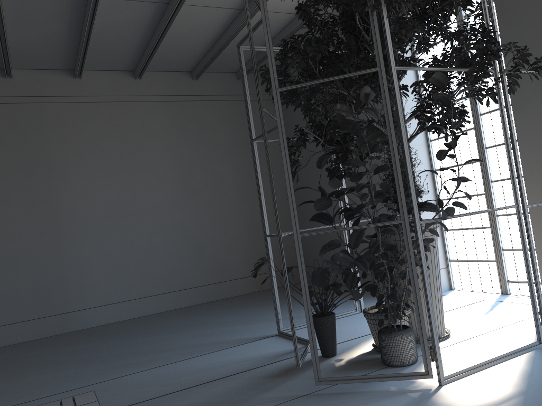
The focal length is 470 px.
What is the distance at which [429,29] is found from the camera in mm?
4213

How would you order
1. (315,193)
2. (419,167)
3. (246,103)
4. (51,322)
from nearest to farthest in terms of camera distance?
(246,103) → (419,167) → (51,322) → (315,193)

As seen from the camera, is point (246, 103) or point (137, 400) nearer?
point (137, 400)

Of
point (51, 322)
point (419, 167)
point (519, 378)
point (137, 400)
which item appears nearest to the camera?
point (519, 378)

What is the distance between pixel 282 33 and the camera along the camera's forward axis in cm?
755

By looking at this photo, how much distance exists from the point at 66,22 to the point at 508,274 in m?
6.54

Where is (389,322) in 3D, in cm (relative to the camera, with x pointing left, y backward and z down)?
(-98, -387, 99)

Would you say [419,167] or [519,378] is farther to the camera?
[419,167]

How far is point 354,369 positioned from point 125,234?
5366 mm

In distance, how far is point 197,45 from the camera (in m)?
7.69

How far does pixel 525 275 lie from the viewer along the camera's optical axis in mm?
5520

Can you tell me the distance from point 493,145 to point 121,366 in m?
4.99

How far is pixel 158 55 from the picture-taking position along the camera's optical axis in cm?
786

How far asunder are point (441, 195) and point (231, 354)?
12.0 feet

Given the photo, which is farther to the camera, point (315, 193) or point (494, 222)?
point (315, 193)

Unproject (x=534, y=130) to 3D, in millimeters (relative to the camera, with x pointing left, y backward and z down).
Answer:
(-2600, -4635, -719)

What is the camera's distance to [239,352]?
484 cm

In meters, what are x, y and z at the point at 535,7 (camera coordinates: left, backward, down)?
(-2.53, -4.48, -1.87)

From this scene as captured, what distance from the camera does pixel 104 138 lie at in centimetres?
808

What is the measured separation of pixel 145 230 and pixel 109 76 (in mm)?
2768

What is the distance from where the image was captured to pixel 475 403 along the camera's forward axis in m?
2.89

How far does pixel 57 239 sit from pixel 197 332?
310 cm

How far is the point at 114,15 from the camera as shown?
6.28 metres
